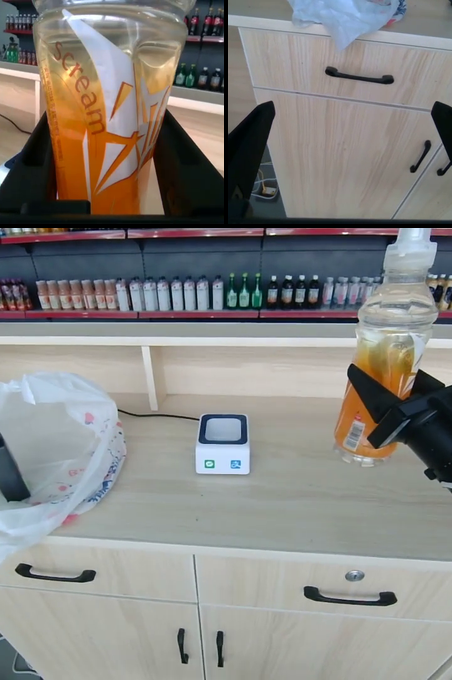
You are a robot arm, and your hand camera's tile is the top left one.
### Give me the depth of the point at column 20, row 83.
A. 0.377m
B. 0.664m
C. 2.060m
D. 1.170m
B

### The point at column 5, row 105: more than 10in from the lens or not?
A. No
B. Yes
B

